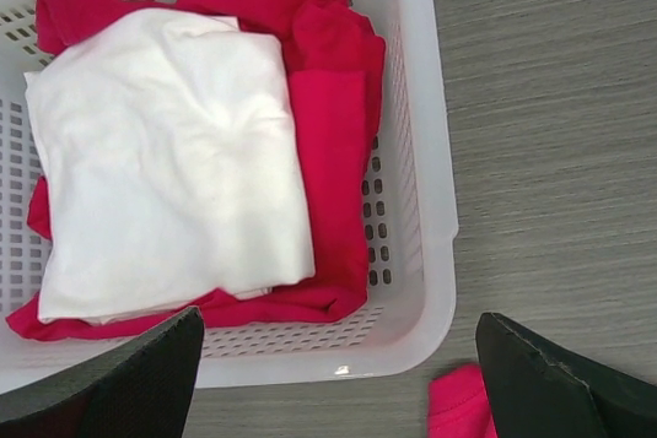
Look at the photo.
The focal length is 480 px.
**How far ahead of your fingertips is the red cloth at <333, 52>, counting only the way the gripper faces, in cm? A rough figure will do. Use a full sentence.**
Counting only the direction the gripper points, the red cloth at <333, 52> is ahead of the jaw tips by 21 cm.

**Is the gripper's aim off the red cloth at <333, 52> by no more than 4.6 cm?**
Yes

